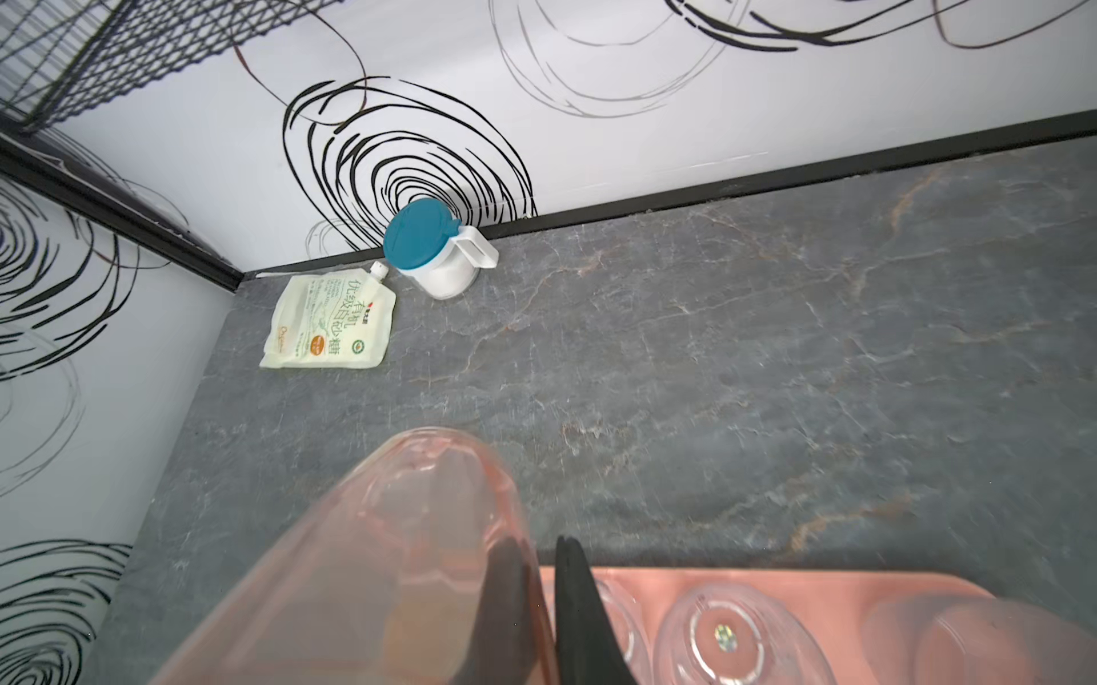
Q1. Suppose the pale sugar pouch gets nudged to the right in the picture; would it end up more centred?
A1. yes

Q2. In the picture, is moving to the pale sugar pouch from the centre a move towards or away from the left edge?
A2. towards

